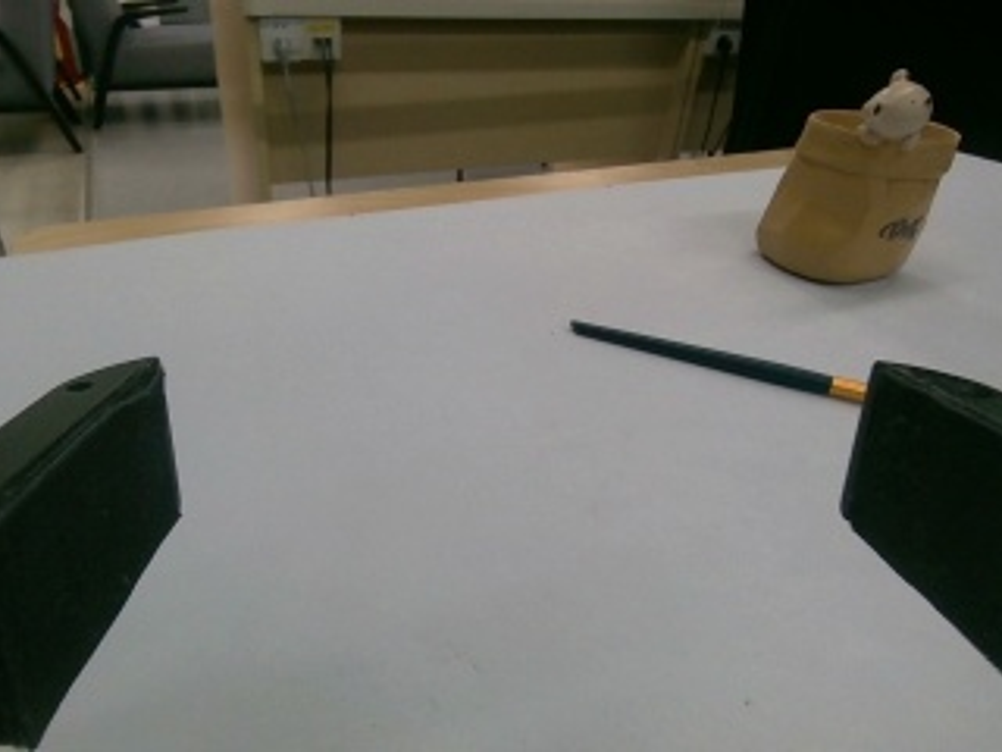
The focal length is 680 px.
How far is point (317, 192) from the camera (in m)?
1.646
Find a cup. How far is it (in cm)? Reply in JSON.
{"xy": [840, 227], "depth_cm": 35.3}
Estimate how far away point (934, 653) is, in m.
0.177
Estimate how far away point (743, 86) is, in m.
1.506
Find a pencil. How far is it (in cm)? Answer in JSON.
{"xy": [790, 377], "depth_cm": 27.9}
